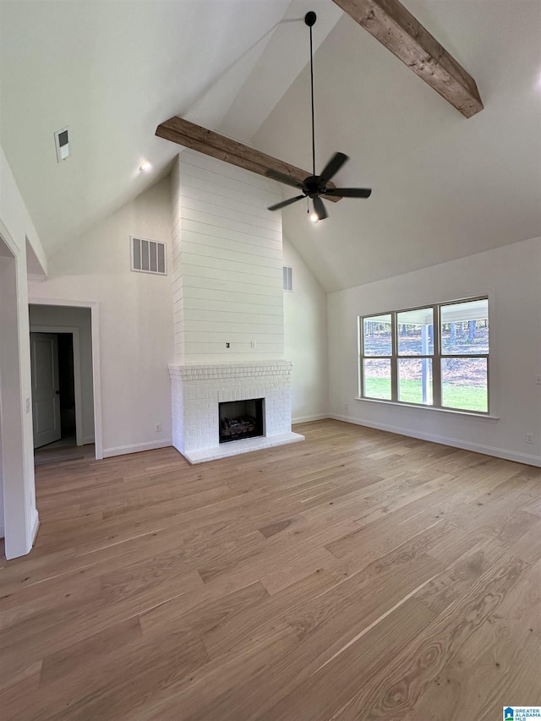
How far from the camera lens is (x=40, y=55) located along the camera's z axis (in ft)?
4.44

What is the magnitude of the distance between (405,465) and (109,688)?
3.51 metres

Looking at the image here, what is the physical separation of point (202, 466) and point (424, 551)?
2711 mm

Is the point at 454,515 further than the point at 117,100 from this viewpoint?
Yes

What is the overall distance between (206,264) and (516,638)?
4777mm

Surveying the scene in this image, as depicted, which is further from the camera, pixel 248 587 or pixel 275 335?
pixel 275 335

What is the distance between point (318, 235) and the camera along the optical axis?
18.4 feet

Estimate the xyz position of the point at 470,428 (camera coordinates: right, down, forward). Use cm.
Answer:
(298, 101, 430)

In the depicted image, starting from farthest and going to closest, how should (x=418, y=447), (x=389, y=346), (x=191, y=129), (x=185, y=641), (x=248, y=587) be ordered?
(x=389, y=346), (x=418, y=447), (x=191, y=129), (x=248, y=587), (x=185, y=641)

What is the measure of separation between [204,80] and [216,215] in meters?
1.83

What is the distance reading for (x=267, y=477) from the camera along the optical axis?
3482mm

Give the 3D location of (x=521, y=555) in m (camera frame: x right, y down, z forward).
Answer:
(1.81, 1.41, 2.08)

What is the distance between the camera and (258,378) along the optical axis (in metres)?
4.93

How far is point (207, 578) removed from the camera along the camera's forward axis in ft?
6.30

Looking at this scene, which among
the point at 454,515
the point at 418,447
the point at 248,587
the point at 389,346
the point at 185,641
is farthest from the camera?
the point at 389,346

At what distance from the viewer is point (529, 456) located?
12.3 ft

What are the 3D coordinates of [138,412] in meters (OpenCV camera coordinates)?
(-2.07, 0.81, 4.52)

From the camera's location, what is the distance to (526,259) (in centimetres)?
374

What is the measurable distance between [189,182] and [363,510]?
4900 millimetres

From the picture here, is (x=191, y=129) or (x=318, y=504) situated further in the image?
(x=191, y=129)

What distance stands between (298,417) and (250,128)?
5246mm

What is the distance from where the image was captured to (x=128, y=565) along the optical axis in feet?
6.76

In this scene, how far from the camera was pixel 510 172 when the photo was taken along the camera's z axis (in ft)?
10.7
